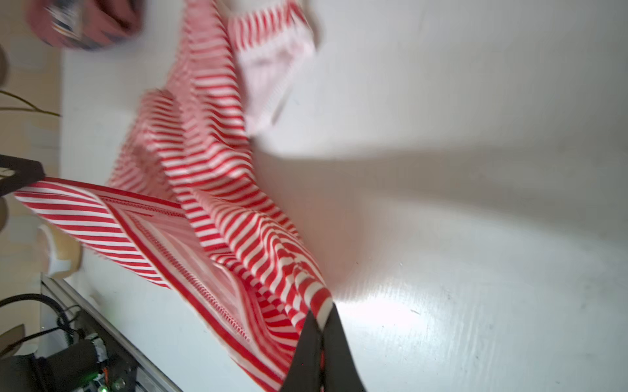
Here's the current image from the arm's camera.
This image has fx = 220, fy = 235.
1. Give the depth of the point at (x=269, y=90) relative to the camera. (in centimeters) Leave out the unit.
21.9
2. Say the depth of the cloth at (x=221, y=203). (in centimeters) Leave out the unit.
20.0
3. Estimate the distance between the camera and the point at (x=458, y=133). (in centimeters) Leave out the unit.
15.9
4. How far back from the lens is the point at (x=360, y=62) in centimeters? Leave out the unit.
18.6
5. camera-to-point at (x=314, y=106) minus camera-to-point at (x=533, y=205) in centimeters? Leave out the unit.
6.1
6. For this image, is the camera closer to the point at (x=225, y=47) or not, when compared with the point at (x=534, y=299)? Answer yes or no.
No
